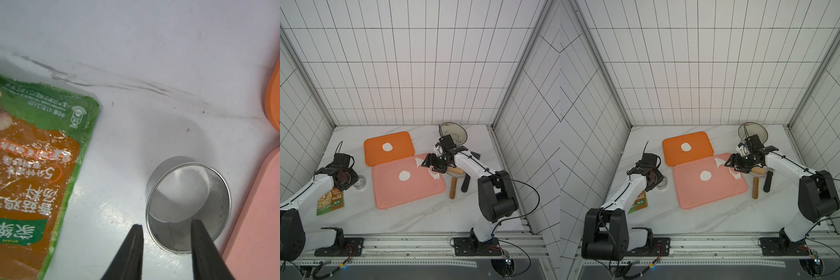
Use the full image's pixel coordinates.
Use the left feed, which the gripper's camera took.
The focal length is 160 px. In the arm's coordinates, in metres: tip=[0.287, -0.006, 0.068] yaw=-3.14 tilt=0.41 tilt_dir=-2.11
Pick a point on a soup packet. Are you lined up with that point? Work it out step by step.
Soup packet: at (25, 169)
Going straight down, the gripper lands at: (143, 189)
Offset right in the picture ≈ -0.093 m
Offset up in the picture ≈ 0.025 m
Picture right, in the arm's axes = (cos(yaw), sin(yaw)) = (cos(-3.14), sin(-3.14)) = (-1.000, -0.002)
Picture up, in the arm's axes = (-sin(yaw), cos(yaw)) = (0.002, -1.000)
Move = offset right × picture right + offset up × picture up = -0.093 × (-1.000, -0.002) + 0.025 × (0.002, -1.000) = (0.093, -0.025) m
New position = tip + move = (0.287, -0.006) + (0.093, -0.025) = (0.380, -0.031) m
Length of the move = √(0.093² + (-0.025)²) = 0.096 m
Lined up (within 0.02 m)? 0.096 ≥ 0.02, so no
